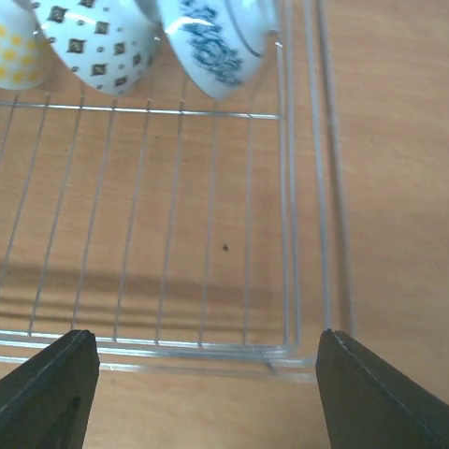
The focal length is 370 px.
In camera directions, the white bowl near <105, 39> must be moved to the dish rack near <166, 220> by 4cm right, 13cm down and 5cm forward.
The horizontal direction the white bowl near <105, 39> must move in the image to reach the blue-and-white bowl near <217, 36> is right.
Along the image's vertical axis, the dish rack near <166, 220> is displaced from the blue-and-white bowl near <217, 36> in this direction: down.
